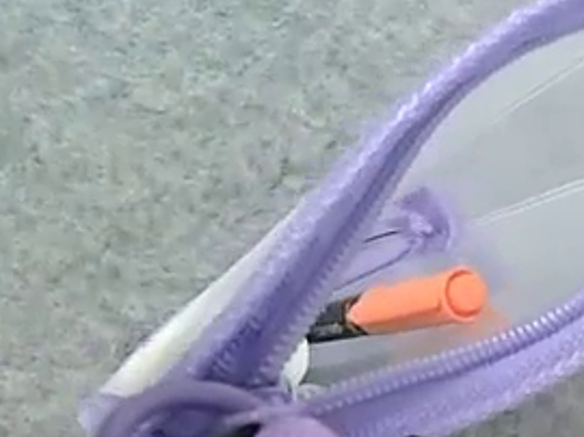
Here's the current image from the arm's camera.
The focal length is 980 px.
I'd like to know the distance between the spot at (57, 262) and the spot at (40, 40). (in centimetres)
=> 11.4 cm
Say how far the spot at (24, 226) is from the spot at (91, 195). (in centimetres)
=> 2.5 cm
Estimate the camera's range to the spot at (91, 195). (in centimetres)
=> 36.1 cm
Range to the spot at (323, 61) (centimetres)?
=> 39.8 cm
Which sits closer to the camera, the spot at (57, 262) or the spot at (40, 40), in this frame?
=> the spot at (57, 262)
